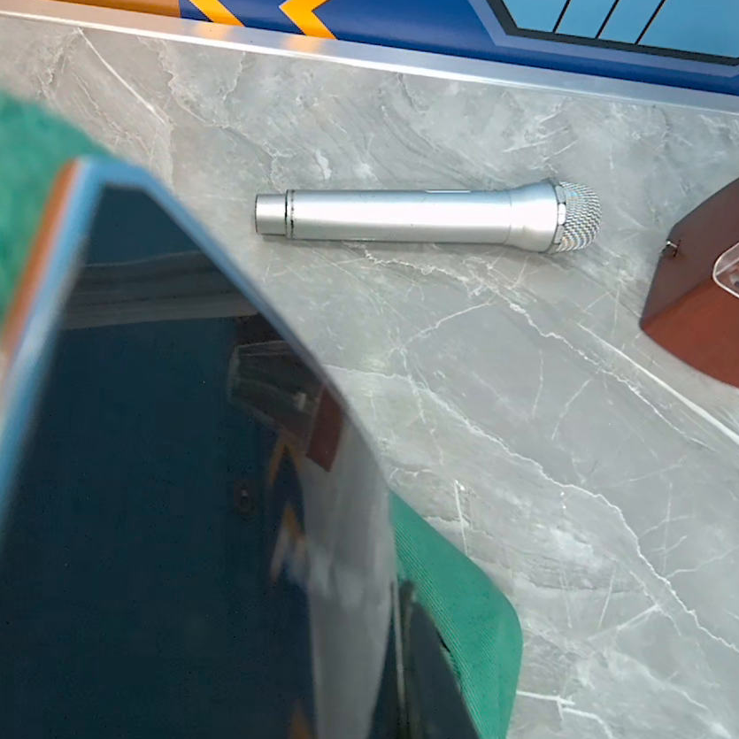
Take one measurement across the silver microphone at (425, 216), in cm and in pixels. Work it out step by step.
True size ≈ 23.2 cm
Endpoints: (255, 216), (600, 216)
Size in pixels = 600 - 255 = 345 px
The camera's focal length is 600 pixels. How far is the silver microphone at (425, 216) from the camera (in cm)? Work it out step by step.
Distance from the camera = focal length × true size / size in pixels = 600 × 23.2 / 345 = 40.3 cm
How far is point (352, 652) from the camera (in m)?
0.072
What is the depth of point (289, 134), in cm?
45.9
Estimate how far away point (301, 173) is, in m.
0.445
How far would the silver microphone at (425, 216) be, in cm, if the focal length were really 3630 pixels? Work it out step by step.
Distance from the camera = focal length × true size / size in pixels = 3630 × 23.2 / 345 = 244.1 cm
